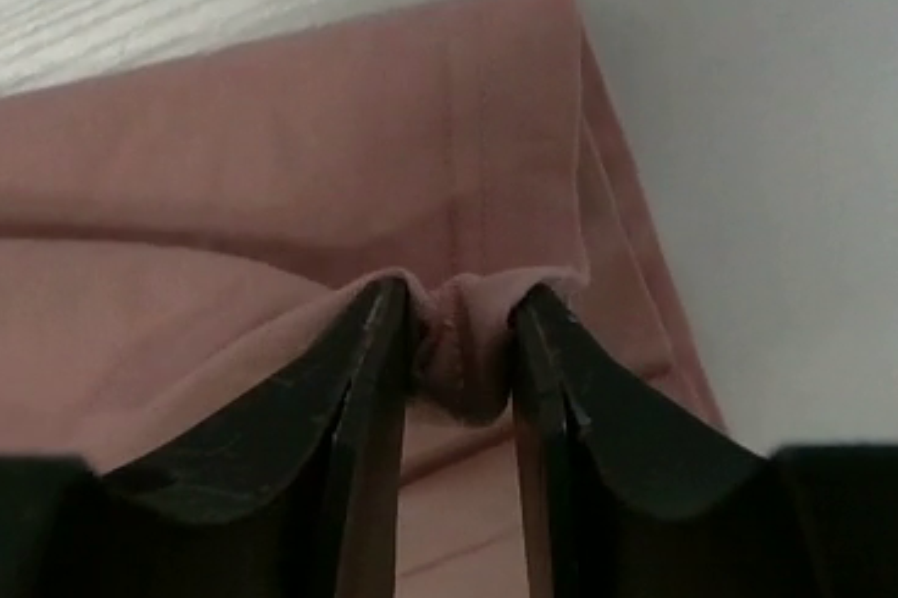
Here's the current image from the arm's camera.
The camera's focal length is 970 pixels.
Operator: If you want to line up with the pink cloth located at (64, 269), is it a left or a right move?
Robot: left
